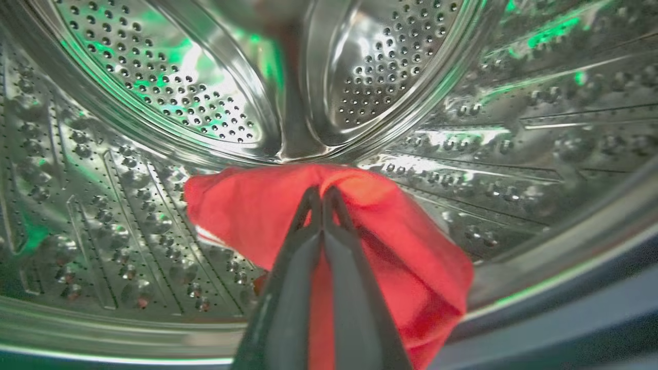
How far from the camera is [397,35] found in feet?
1.086

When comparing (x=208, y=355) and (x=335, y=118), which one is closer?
(x=208, y=355)

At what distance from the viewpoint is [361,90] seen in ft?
1.231

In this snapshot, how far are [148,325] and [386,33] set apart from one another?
384 millimetres

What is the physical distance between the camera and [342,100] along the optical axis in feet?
1.252

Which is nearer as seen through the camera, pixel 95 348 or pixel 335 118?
pixel 95 348

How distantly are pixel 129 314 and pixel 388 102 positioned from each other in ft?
1.222

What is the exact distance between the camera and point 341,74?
1.165 ft

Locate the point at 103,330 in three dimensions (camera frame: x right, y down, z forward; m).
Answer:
(-0.126, 0.086, 0.136)

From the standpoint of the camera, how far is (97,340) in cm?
13.1

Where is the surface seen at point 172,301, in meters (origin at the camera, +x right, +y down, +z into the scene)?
(-0.108, 0.087, 0.175)

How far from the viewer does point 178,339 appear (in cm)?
15.1

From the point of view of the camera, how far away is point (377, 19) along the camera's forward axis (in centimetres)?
32.0

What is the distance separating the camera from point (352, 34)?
32.4cm

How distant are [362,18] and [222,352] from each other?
0.366 meters
